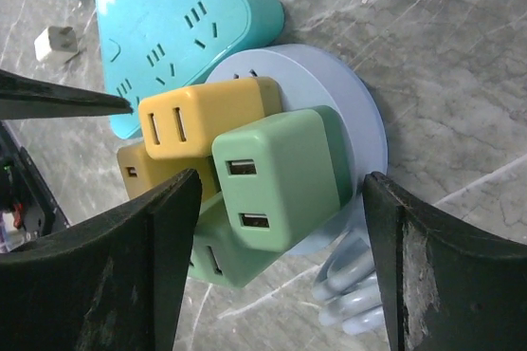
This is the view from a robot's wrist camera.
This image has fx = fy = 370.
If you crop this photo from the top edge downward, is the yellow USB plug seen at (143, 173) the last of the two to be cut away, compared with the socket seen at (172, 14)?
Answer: Yes
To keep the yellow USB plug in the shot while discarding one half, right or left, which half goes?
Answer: Right
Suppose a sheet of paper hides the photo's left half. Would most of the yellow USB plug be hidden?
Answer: Yes
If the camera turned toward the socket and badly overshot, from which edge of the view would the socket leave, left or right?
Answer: Right
